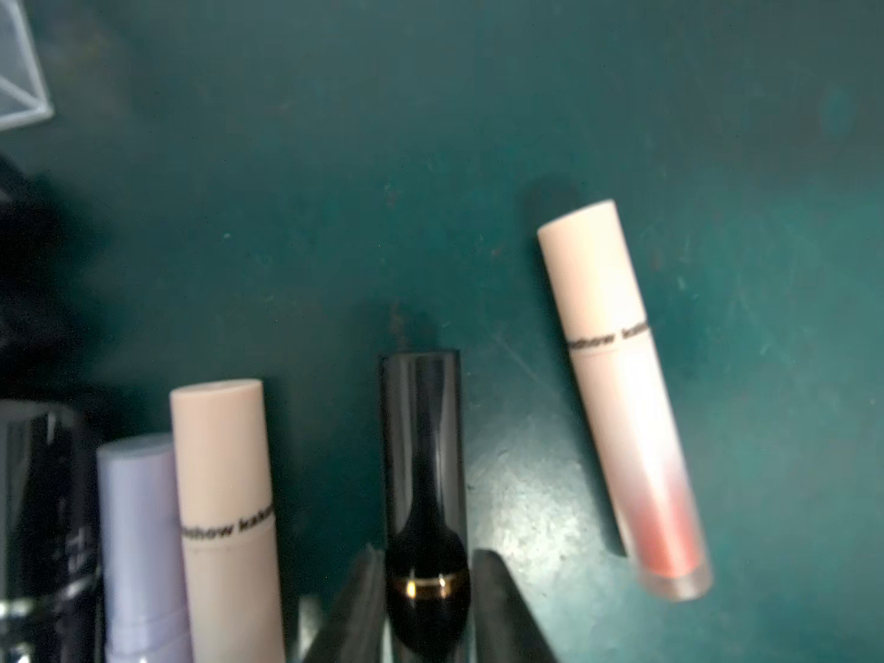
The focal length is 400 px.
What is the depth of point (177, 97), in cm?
9.5
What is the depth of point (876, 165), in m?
0.116
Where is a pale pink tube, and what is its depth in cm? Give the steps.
Position in the image: (581, 240)
Edge pixels: (574, 211), (680, 600)
Apparent size = sqrt((680 - 574)^2 + (600 - 211)^2) = 403 px
True size ≈ 9.6 cm
Distance from the camera = focal length * true size / apparent size = 400 * 9.6 / 403 = 9.5 cm
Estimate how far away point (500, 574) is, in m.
0.083
